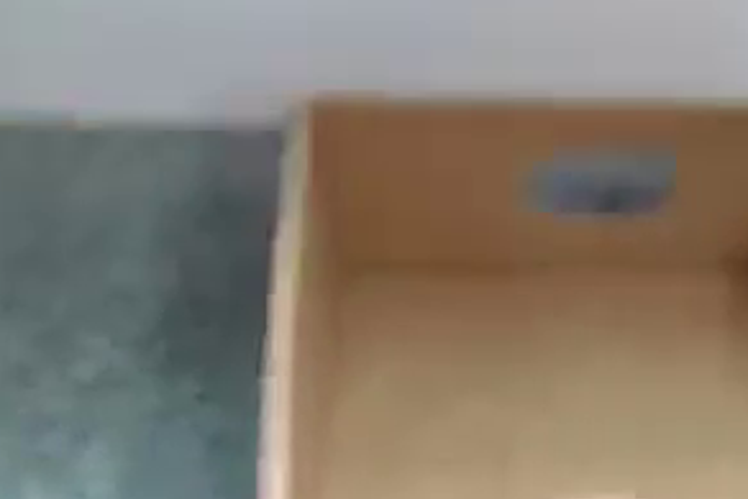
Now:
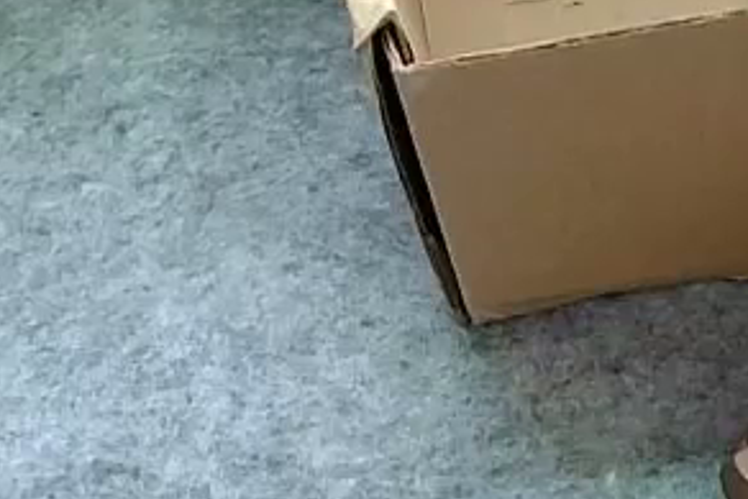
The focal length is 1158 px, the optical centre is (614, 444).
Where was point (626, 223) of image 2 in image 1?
out of view
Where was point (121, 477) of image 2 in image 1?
out of view
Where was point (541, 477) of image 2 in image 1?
out of view
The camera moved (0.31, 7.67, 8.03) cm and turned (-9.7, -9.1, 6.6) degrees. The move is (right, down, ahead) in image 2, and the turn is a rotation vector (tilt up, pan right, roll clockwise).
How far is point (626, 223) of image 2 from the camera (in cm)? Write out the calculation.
Same point in image 1: out of view, so can't triangulate
Depth ≈ 17.9 cm
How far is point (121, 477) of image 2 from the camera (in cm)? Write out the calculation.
Same point in image 1: out of view, so can't triangulate
Depth ≈ 18.9 cm
